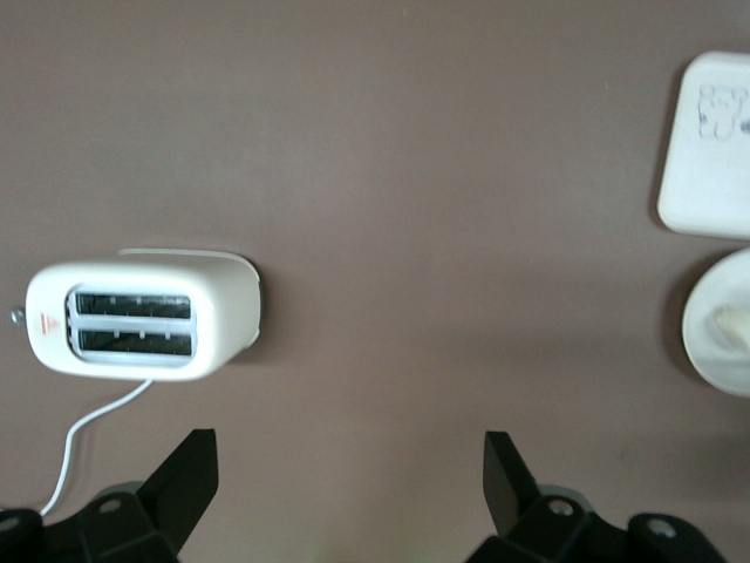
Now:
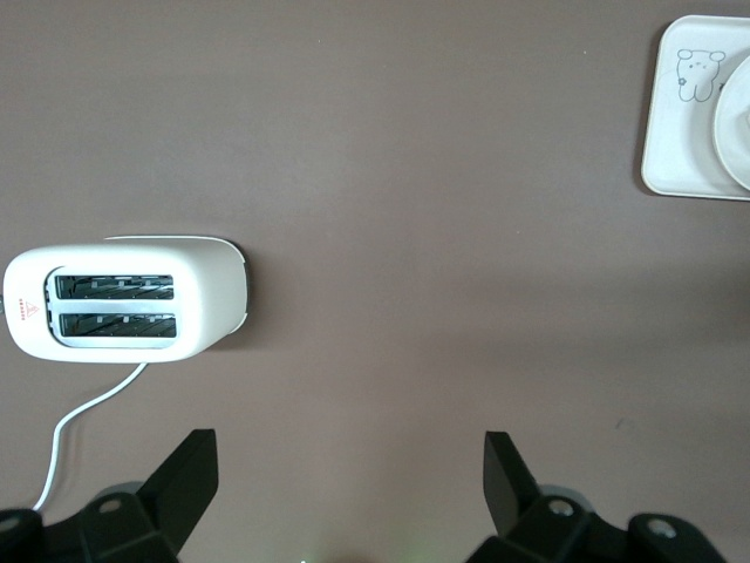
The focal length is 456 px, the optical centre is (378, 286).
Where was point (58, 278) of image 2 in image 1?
[78, 295]
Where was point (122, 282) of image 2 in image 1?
[139, 298]
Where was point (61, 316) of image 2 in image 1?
[80, 331]
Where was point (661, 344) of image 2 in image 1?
[670, 378]
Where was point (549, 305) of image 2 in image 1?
[558, 335]
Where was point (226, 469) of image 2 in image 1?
[233, 481]
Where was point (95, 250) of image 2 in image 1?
[115, 269]
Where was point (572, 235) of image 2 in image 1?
[585, 266]
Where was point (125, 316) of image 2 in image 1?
[142, 331]
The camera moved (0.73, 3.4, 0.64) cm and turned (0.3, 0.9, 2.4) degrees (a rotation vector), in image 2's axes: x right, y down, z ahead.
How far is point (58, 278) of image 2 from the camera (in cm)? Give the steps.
In image 1: (78, 295)
Lens distortion: small
With the camera's turn undone = (78, 295) rotated by (-0.3, -0.9, -2.4) degrees = (68, 310)
Shift in y = 310 − 278 = 32 px
Pixels from centre = 310 − 286 = 24 px
Depth = (focal length × move down − pixels from centre × move ahead) ÷ shift = (456 × 3.4 − 24 × 0.64) ÷ 32 = (1550.4 − 15.36) ÷ 32 = 1535.04 ÷ 32 = 48.0 cm
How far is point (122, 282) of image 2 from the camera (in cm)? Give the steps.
In image 1: (139, 298)
Lens distortion: small
With the camera's turn undone = (139, 298) rotated by (-0.3, -0.9, -2.4) degrees = (131, 311)
Shift in y = 311 − 282 = 29 px
Pixels from centre = 311 − 286 = 25 px
Depth = (focal length × move down − pixels from centre × move ahead) ÷ shift = (456 × 3.4 − 25 × 0.64) ÷ 29 = (1550.4 − 16) ÷ 29 = 1534.4 ÷ 29 = 52.9 cm
